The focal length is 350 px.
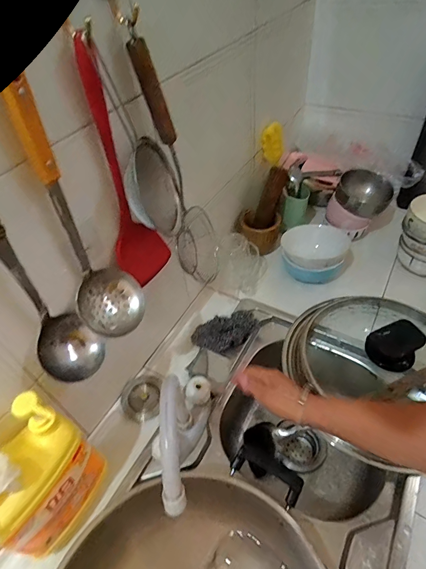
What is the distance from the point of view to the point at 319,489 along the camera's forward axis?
66.5 cm

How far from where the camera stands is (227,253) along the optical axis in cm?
74.8

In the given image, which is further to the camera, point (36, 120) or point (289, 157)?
point (289, 157)

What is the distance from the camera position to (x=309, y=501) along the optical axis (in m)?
0.652

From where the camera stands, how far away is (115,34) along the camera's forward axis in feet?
1.285

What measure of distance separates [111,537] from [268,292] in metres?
0.553

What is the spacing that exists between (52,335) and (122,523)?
0.380 meters

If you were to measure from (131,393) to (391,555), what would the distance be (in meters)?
0.453

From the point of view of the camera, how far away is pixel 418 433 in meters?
0.387

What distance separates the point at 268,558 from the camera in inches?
20.17

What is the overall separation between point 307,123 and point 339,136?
115mm

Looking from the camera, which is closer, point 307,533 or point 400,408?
point 400,408

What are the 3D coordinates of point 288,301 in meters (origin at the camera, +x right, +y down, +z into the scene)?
(0.177, 0.040, 0.821)

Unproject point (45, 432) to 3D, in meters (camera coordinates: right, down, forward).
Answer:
(-0.206, 0.182, 0.429)

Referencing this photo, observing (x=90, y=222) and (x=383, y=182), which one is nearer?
(x=90, y=222)

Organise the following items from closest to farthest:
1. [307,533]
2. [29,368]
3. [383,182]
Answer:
[29,368] → [307,533] → [383,182]

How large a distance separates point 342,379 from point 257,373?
294 mm

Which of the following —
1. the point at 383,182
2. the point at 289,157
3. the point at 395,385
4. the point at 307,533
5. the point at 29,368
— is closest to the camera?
the point at 29,368

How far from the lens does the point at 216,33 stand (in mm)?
780

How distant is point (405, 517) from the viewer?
49.4 centimetres

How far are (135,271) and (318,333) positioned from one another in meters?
0.398

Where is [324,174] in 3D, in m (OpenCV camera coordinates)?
(0.300, -0.295, 0.940)

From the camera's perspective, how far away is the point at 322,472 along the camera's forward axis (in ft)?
2.252
